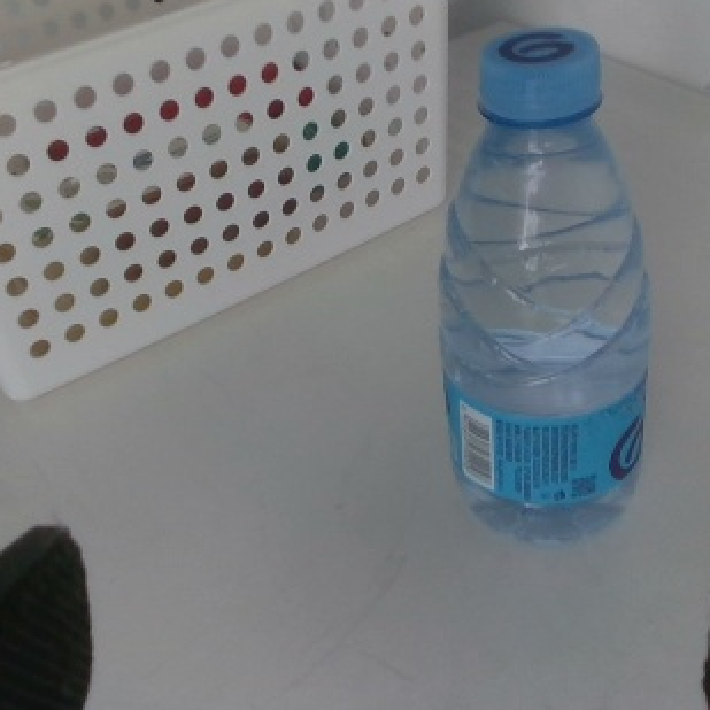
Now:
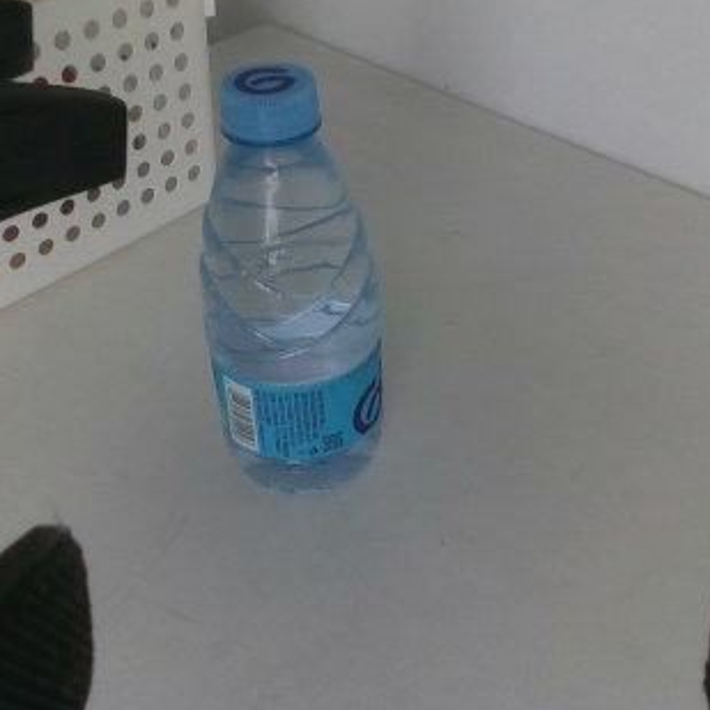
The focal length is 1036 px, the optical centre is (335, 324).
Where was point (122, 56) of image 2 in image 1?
[357, 42]
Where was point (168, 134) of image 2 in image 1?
[399, 130]
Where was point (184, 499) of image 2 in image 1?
[404, 537]
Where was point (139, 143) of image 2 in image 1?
[367, 140]
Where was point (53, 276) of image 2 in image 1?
[271, 281]
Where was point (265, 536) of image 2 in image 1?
[497, 590]
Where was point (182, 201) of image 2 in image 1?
[410, 204]
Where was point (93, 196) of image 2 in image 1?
[316, 196]
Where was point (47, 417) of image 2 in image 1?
[257, 431]
